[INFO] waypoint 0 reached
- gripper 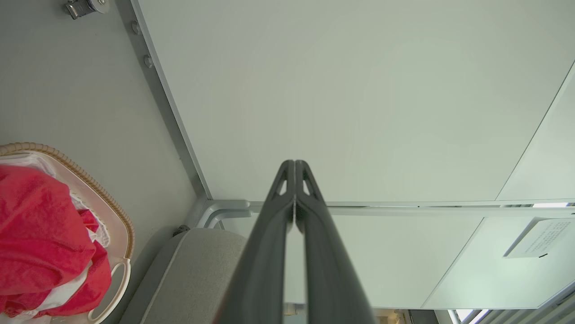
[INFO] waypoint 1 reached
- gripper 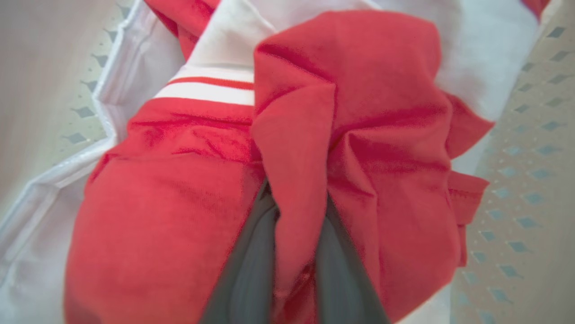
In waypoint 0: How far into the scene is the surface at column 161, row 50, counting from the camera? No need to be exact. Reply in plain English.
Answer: Maybe 59 centimeters.
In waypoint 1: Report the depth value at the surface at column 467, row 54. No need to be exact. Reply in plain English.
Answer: Roughly 14 centimeters.
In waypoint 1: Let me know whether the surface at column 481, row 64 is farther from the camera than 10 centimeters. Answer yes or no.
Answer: Yes.
